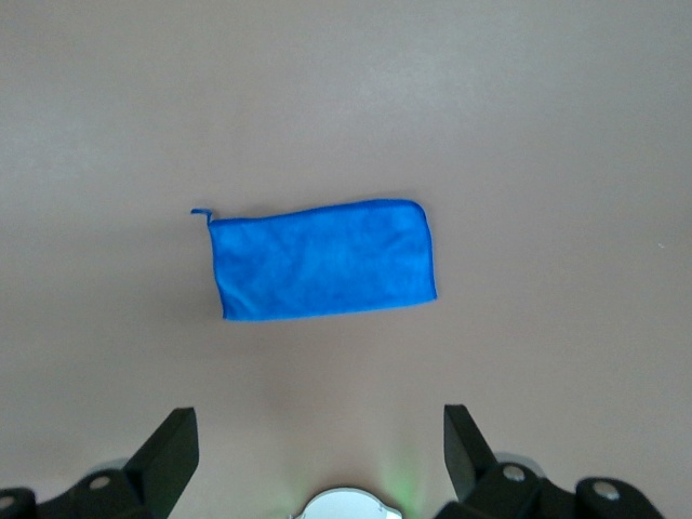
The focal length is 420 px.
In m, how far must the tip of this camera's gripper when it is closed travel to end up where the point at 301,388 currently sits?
0.485

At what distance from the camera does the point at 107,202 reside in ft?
1.833

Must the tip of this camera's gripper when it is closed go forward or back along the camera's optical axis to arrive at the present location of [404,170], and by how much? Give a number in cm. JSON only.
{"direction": "forward", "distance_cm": 37.7}

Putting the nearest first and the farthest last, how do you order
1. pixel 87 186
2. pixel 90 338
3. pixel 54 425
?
pixel 87 186 < pixel 90 338 < pixel 54 425

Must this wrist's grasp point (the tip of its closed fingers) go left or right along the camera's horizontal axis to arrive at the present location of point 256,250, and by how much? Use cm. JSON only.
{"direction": "left", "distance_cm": 11.5}

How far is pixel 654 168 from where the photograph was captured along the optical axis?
0.534 metres

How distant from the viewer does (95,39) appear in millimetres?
507

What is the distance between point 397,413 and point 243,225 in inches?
14.18

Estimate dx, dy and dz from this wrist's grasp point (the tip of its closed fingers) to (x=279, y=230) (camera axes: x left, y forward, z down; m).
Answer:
(0.082, 0.400, -0.101)

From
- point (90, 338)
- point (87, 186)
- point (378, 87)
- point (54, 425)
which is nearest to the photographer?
point (378, 87)

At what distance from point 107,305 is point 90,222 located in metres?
0.121

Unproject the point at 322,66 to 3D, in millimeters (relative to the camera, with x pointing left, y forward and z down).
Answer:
(32, 510, -238)

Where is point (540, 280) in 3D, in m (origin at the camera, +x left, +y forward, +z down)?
(-0.264, 0.576, 0.027)

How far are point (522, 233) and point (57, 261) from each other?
642 millimetres

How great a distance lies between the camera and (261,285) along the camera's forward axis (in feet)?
1.919

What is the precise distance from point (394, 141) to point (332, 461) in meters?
0.493

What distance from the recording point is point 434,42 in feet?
1.640

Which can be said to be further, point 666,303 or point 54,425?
point 54,425

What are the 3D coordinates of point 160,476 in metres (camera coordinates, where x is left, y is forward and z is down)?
(0.055, 0.120, 0.062)

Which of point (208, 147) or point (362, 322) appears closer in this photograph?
point (208, 147)

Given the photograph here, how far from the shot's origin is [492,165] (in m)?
0.537

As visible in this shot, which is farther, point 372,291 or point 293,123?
point 372,291

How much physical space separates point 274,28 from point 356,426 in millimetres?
562

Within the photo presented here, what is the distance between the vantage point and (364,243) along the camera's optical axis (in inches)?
22.24

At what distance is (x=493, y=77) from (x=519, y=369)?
40.4cm

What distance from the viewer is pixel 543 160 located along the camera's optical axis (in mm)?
534

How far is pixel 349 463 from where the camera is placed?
0.659 metres
